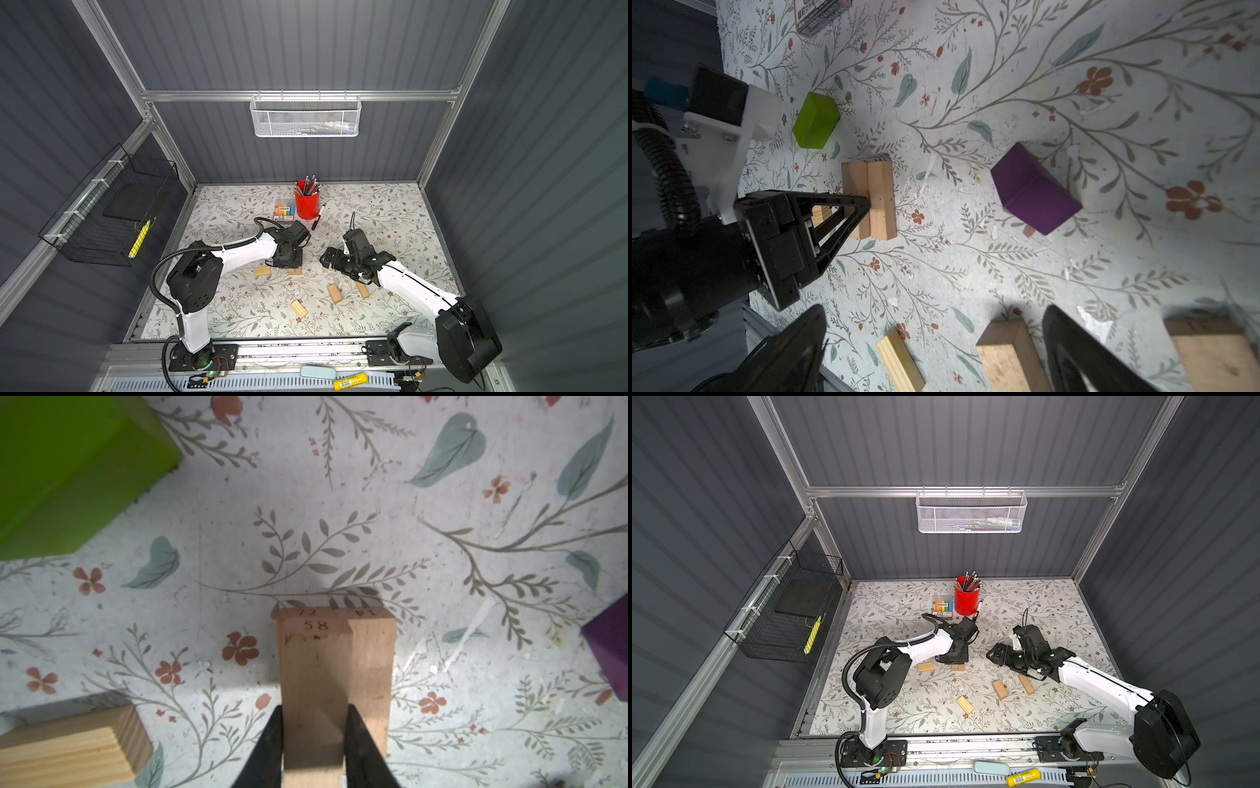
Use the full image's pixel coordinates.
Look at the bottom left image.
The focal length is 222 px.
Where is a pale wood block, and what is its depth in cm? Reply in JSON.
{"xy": [313, 668], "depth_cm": 7.8}
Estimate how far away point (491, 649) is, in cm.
11.5
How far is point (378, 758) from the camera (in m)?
0.066
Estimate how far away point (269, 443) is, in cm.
8.6
